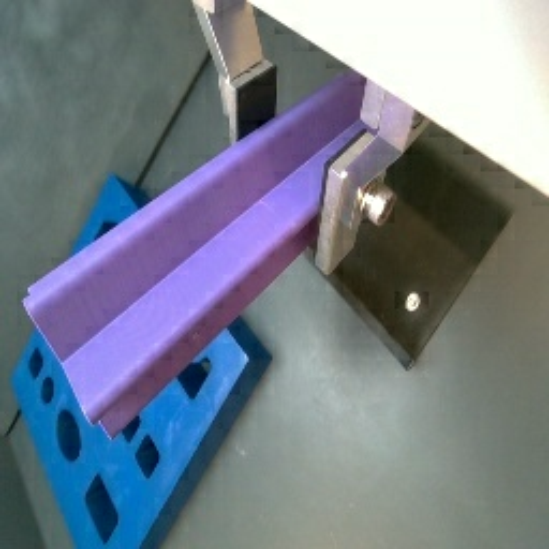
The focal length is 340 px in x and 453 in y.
Prompt: Is pixel (84, 159) less than 64 centimetres from the camera?
Response: Yep

Prompt: Say the depth of pixel (337, 490). Round it. Write numbers in words.
Response: Twenty-eight centimetres

Prompt: What distance is pixel (393, 483) from the camera at? Round it. Write numbers in words.
Response: Twenty-six centimetres

Prompt: Between pixel (174, 408) and pixel (46, 515), which is further from where the shot was taken?
Response: Pixel (46, 515)

Prompt: Pixel (526, 292) is how far from the camera? Round it. Write numbers in words.
Response: Twenty-four centimetres

Prompt: Using depth, how far is pixel (393, 483) from pixel (84, 159)? Round it. Write numbers in words.
Response: Forty centimetres

Prompt: What's the distance from my viewpoint to pixel (290, 48)? Round it. Write numbers in words.
Response: Thirty-five centimetres

